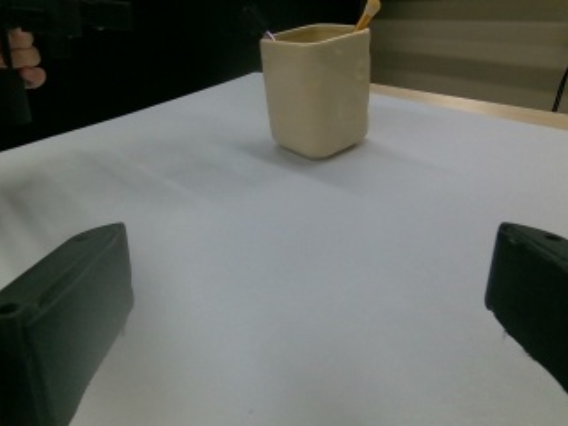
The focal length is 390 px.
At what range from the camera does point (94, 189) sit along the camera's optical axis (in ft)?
1.26

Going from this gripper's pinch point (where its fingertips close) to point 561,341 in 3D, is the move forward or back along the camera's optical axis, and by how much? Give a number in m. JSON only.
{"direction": "back", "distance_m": 0.045}

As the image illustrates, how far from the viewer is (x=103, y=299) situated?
79 millimetres

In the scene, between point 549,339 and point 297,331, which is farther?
point 297,331

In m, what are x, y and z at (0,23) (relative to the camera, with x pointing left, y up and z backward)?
(0.197, 0.132, -0.261)

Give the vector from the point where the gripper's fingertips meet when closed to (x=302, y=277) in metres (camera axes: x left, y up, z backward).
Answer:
(-0.006, -0.035, -0.135)

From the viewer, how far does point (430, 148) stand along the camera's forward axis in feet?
1.24

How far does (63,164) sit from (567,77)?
57.29 inches

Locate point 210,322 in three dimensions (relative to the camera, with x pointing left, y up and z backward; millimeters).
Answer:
(43, -64, -224)

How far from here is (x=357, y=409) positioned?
17.3cm

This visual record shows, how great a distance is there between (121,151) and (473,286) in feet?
1.31

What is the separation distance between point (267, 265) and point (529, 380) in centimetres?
15.4

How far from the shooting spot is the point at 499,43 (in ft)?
4.35

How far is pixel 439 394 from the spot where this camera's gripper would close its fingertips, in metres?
0.12

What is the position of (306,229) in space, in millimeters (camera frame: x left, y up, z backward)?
(-16, -13, -289)

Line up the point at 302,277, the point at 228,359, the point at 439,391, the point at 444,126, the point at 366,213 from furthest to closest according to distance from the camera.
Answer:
1. the point at 444,126
2. the point at 366,213
3. the point at 302,277
4. the point at 228,359
5. the point at 439,391

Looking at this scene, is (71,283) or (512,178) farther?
(512,178)

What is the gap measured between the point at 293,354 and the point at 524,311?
14.2 centimetres

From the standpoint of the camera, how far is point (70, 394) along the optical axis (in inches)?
2.64

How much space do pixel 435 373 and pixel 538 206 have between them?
6.71 inches

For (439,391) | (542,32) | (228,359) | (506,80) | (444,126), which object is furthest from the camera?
(506,80)

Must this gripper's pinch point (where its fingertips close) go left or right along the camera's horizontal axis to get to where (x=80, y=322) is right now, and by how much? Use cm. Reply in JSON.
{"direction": "left", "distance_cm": 4.3}

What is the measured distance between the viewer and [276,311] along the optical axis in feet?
0.74

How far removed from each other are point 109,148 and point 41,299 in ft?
1.51

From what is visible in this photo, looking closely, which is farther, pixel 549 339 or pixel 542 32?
pixel 542 32

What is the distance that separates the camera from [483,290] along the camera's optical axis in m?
0.22

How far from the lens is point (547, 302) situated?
2.75 inches
